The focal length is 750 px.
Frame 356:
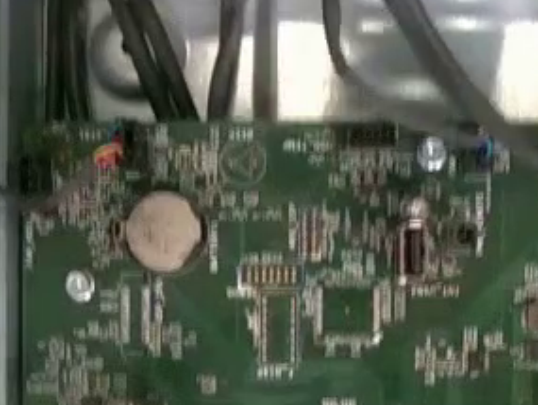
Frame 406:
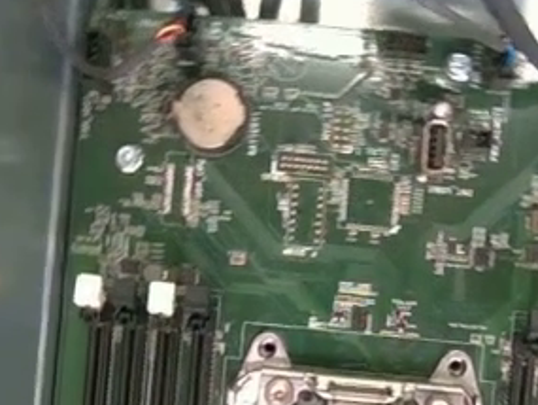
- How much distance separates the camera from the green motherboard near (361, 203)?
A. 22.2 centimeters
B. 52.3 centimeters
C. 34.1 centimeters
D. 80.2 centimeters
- A
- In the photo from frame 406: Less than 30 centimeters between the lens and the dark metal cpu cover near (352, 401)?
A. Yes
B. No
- A
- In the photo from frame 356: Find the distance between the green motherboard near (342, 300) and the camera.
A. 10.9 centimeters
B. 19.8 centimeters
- B
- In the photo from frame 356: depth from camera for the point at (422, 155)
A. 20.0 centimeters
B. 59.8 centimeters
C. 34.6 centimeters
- A
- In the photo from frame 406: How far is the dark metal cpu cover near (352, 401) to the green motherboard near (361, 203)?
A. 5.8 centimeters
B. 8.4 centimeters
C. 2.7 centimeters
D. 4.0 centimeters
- A
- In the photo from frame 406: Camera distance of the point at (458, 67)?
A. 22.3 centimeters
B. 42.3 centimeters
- A
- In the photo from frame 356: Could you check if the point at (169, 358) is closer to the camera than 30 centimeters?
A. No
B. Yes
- B
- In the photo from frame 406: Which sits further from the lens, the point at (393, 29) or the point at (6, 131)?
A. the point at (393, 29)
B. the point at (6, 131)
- A
